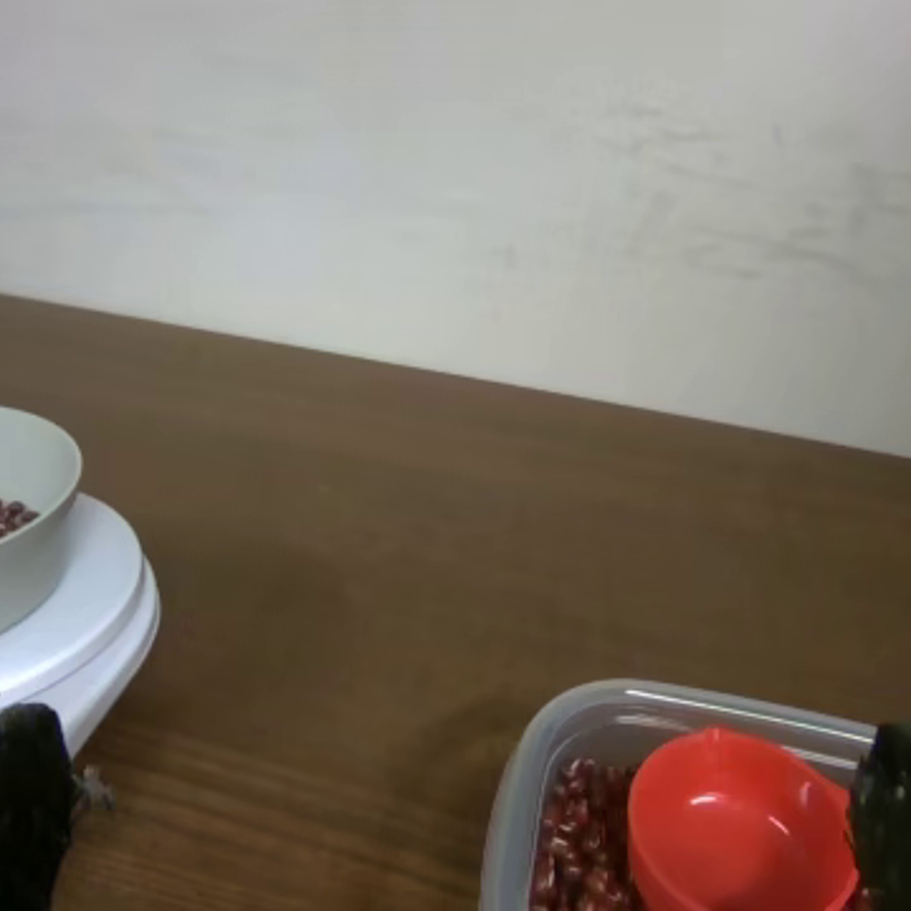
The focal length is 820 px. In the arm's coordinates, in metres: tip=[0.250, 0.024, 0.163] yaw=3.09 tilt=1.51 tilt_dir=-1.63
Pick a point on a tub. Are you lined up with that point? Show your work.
Tub: pixel (542, 757)
Going straight down, the gripper lands: below the picture
Error right in the picture ≈ 0.030 m
Error up in the picture ≈ 0.098 m
Picture right, in the arm's axes = (cos(yaw), sin(yaw)) = (cos(3.09), sin(3.09)) = (-0.999, 0.052)
Picture up, in the arm's axes = (-sin(yaw), cos(yaw)) = (-0.052, -0.999)
Move = error right × picture right + error up × picture up = 0.030 × (-0.999, 0.052) + 0.098 × (-0.052, -0.999) = (-0.035, -0.096) m
New position = tip + move = (0.250, 0.024) + (-0.035, -0.096) = (0.215, -0.072) m
Distance to move = √((-0.035)² + (-0.096)²) = 0.102 m
Lined up (within 0.02 m)? 0.102 ≥ 0.02, so no
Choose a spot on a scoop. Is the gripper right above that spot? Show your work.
Scoop: pixel (747, 823)
Going straight down, the gripper lands: below the picture
Error right in the picture ≈ 0.090 m
Error up in the picture ≈ 0.089 m
Picture right, in the arm's axes = (cos(yaw), sin(yaw)) = (cos(3.09), sin(3.09)) = (-0.999, 0.052)
Picture up, in the arm's axes = (-sin(yaw), cos(yaw)) = (-0.052, -0.999)
Move = error right × picture right + error up × picture up = 0.090 × (-0.999, 0.052) + 0.089 × (-0.052, -0.999) = (-0.095, -0.084) m
New position = tip + move = (0.250, 0.024) + (-0.095, -0.084) = (0.155, -0.060) m
Distance to move = √((-0.095)² + (-0.084)²) = 0.127 m
Lined up (within 0.02 m)? 0.127 ≥ 0.02, so no
